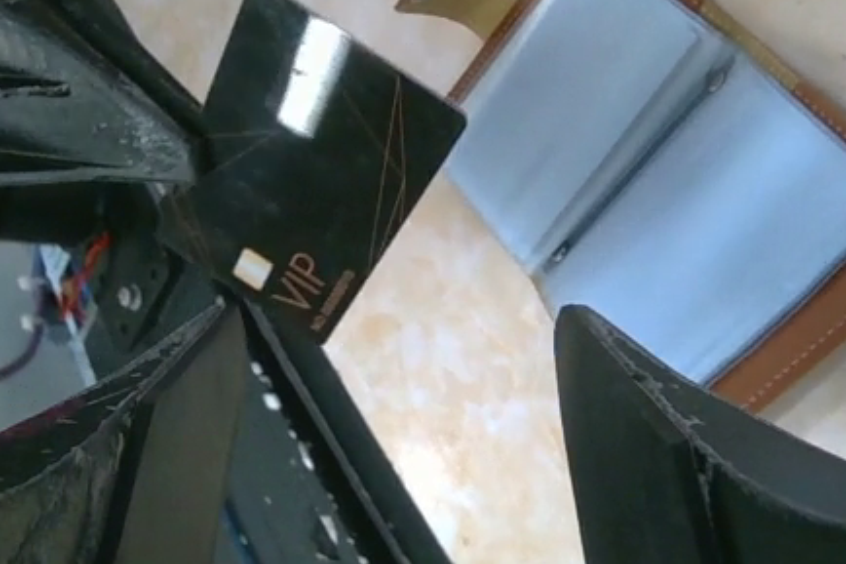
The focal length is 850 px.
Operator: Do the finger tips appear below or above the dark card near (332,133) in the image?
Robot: below
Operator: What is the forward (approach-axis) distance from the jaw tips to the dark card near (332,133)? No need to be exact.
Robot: roughly 5 centimeters
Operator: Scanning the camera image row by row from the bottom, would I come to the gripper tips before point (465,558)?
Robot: no
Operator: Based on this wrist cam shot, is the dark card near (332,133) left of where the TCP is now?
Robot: yes
